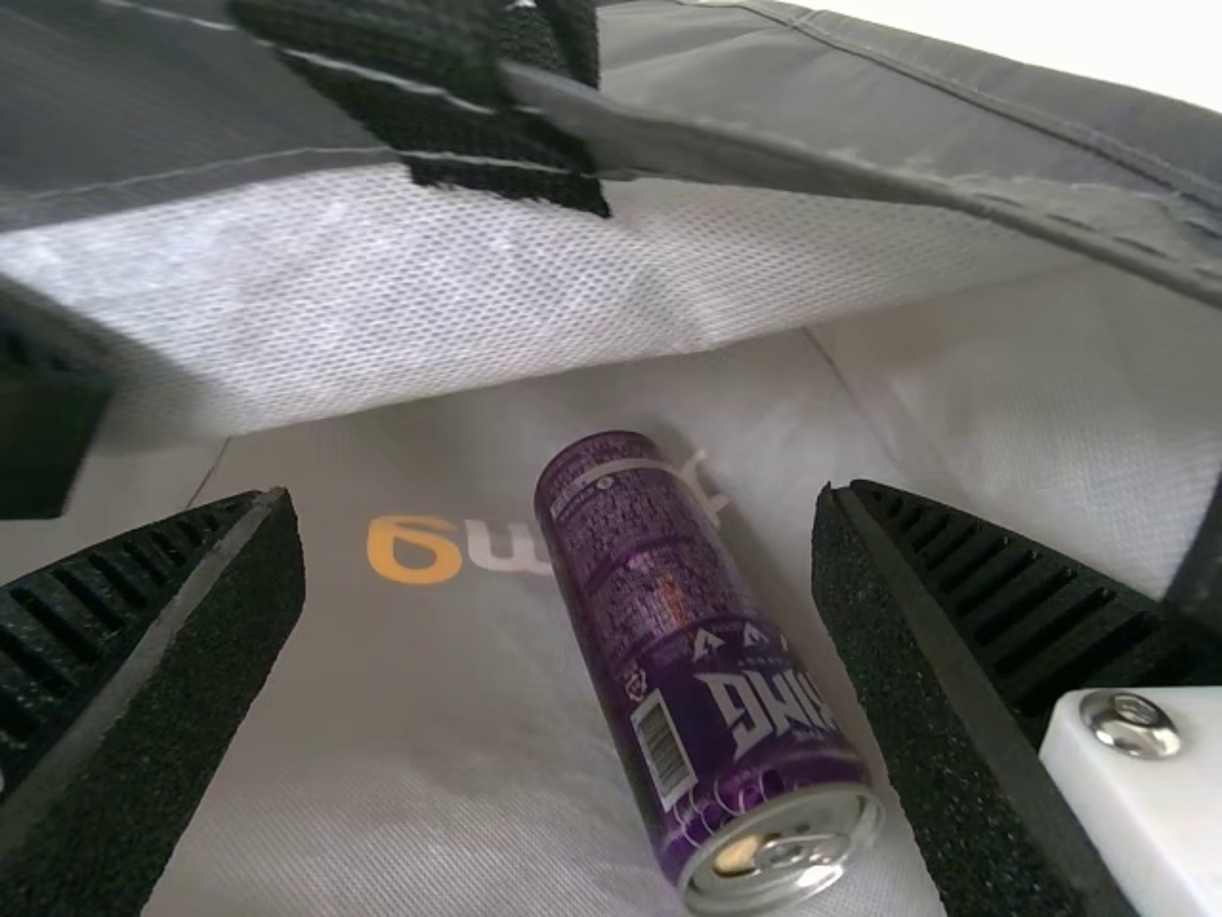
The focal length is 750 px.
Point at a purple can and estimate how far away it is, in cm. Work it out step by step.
Position in the image: (678, 652)
Edge pixels: (601, 704), (783, 636)
Apparent span = sqrt((783 - 601)^2 + (704 - 636)^2) = 194 px
Real span ≈ 5.5 cm
Depth = focal length * real span / apparent span = 750 * 5.5 / 194 = 21.3 cm
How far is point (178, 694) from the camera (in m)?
0.079
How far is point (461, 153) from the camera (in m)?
0.091
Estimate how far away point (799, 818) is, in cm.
17.5
